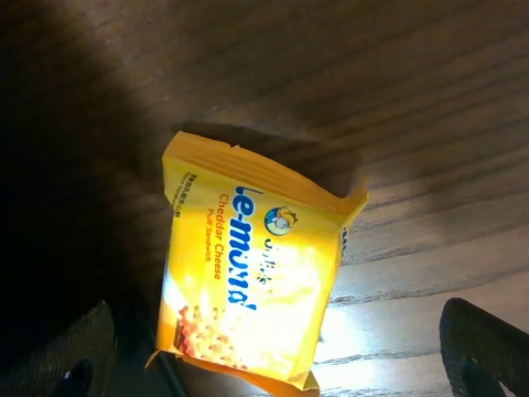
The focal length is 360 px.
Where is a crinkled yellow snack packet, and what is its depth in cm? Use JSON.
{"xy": [260, 226], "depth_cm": 9.8}
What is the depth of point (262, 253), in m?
0.099
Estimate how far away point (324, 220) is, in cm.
9.7
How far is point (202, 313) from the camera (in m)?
0.108
